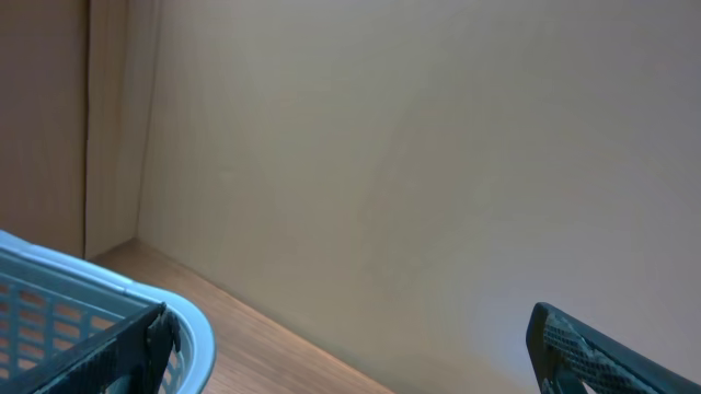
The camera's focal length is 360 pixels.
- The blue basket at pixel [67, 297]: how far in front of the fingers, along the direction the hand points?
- 180 millimetres
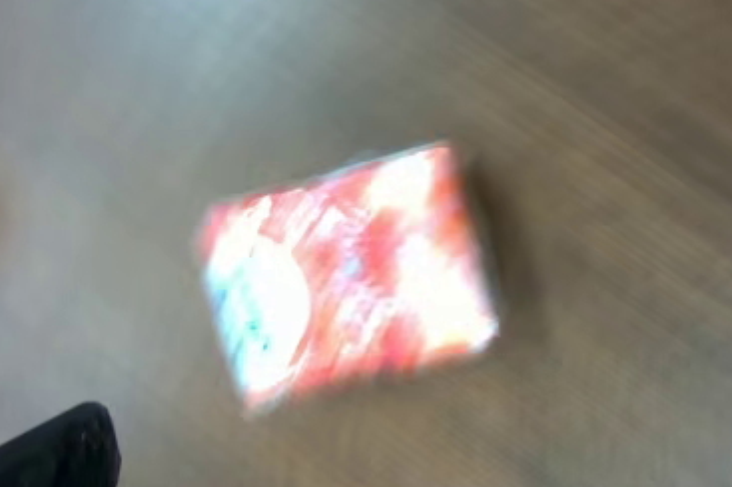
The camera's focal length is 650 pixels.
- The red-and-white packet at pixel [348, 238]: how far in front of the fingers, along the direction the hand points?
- 79 millimetres
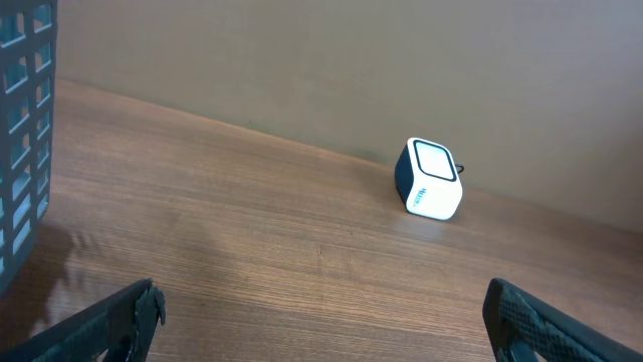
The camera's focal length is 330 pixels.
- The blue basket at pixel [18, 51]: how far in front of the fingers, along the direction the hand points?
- 110 millimetres
